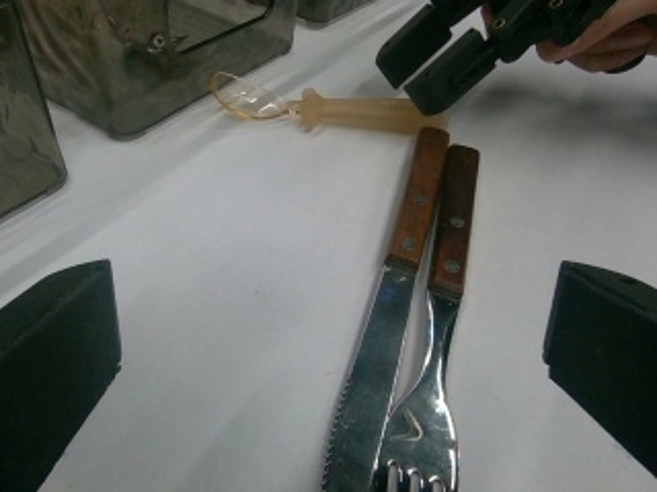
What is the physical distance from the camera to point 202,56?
0.223 meters

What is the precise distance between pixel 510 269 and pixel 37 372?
18.1 cm

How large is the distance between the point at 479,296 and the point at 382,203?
2.34 inches

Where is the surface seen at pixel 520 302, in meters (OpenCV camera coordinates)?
(0.076, 0.023, 0.185)

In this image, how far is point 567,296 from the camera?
0.085 m

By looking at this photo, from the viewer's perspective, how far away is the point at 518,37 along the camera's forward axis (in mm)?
201

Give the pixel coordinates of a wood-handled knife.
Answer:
(393,277)

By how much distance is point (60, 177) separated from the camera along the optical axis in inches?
7.06

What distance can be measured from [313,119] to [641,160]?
196 millimetres

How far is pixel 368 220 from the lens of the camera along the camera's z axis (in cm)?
20.2

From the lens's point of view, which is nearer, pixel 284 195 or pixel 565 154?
pixel 284 195

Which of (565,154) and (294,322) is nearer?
(294,322)

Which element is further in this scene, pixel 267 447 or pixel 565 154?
pixel 565 154

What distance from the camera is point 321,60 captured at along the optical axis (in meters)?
0.298

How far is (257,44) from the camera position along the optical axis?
26.1 cm

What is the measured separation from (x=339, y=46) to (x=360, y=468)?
0.916 ft

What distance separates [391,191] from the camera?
21.8 centimetres

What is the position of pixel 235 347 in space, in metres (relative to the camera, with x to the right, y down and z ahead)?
(-0.032, 0.034, 0.149)
